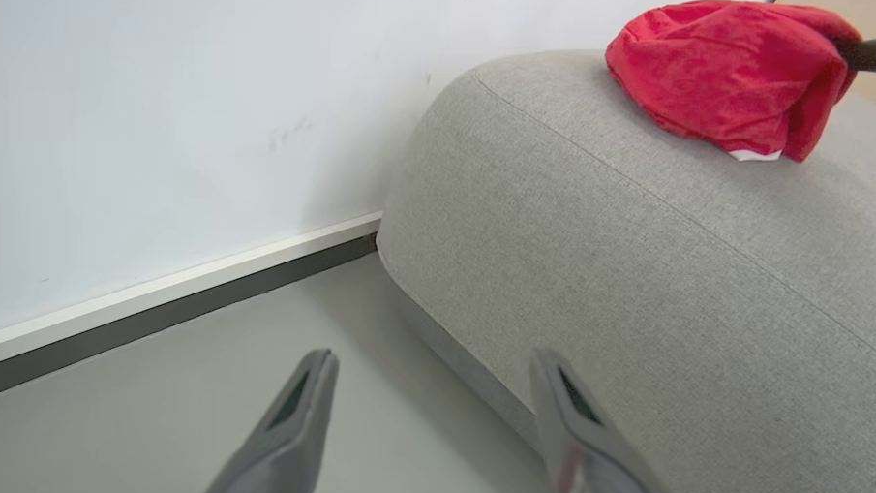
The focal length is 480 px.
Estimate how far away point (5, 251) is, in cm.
35.4
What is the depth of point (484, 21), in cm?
59.0
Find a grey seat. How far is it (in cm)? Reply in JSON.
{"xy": [775, 307], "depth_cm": 31.0}
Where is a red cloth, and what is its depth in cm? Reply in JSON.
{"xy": [728, 68], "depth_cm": 34.2}
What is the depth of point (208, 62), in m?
0.376
